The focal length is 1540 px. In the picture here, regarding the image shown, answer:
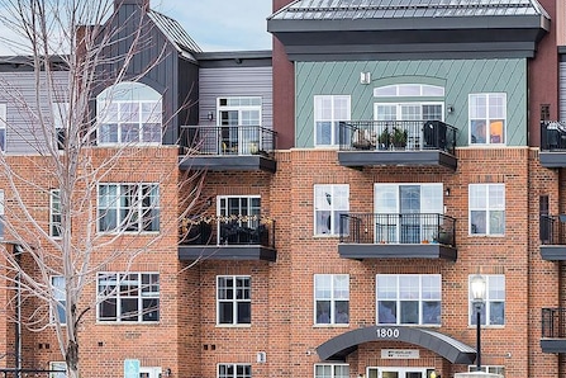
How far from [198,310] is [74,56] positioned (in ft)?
73.2

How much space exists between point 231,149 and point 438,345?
31.3 feet

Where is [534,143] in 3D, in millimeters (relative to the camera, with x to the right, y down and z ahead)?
(7797, -1405, 47488)

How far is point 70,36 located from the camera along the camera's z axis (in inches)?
1160

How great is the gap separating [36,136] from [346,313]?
19386mm

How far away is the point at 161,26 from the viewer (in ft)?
165

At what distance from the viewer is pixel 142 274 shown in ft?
163

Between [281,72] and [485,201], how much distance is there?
780 cm

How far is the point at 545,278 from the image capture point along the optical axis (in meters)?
47.5

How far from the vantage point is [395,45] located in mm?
48434

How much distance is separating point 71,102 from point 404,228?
20452 millimetres

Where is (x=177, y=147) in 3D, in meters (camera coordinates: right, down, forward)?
(-3.25, -1.27, 48.55)

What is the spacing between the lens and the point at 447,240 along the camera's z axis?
47499 millimetres

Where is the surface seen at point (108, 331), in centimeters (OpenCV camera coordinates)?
(-553, 453, 4948)

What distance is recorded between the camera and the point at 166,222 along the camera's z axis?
49372 millimetres

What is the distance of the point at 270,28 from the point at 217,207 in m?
6.03

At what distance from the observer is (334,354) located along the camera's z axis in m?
47.8

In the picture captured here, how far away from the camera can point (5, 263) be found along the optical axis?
1787 inches
